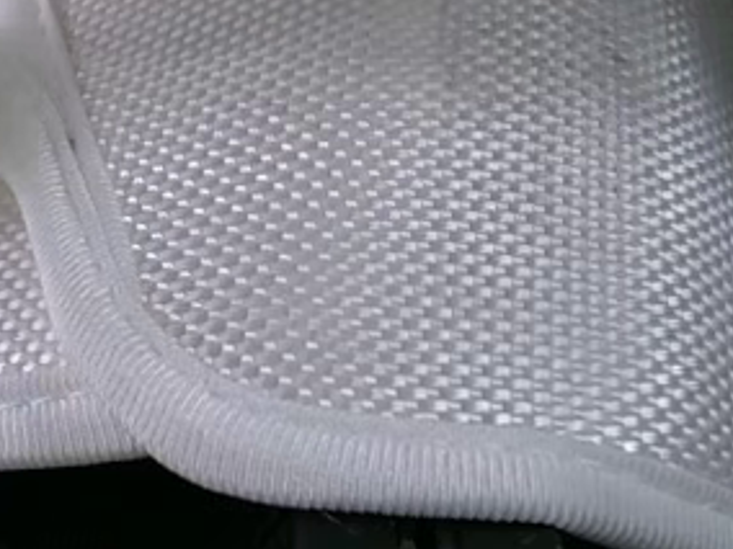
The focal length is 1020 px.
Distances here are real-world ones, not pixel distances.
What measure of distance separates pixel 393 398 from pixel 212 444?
0.013m

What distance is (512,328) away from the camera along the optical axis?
0.077 metres

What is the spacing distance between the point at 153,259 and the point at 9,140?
0.022 meters

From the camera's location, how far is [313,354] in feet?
0.241

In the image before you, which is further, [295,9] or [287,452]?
[295,9]

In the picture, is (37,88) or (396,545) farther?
(37,88)

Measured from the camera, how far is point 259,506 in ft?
0.226

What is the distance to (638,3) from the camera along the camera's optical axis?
101 millimetres

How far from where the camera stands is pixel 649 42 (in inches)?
3.93

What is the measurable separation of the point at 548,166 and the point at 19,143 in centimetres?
4.8

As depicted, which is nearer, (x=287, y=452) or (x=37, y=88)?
(x=287, y=452)

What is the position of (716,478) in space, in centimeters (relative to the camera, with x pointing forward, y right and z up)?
(7.7, 2.6, -1.5)

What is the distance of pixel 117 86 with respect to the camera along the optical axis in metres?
0.095

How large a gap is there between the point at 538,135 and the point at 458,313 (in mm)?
23

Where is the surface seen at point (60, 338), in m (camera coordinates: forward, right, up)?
(0.087, -0.027, -0.006)

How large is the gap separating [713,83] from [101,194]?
2.35 inches

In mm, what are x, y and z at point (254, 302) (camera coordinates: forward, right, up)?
(77, -9, -2)

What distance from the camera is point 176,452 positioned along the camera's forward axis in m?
0.072

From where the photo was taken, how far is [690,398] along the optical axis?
0.258 ft

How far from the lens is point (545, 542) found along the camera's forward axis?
0.219ft
